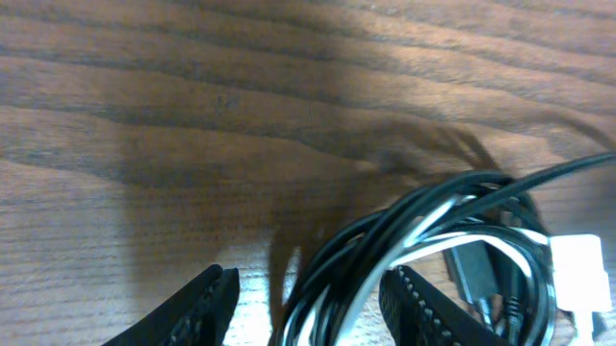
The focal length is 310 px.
<question>Nudging the white plug near (580,275) sideways with fingers on its right side in the camera's view: toward the gripper or away from the gripper?</question>
<answer>toward the gripper</answer>
<question>If the gripper were lined up over the white plug near (580,275) but meant to reach the black plug near (469,264), which way should it shift in the image, left or right?</question>
<answer>left</answer>
<question>If someone crossed the black plug near (469,264) over to the gripper's opposite side, would it move left or right as seen by the camera?</question>
<answer>left</answer>
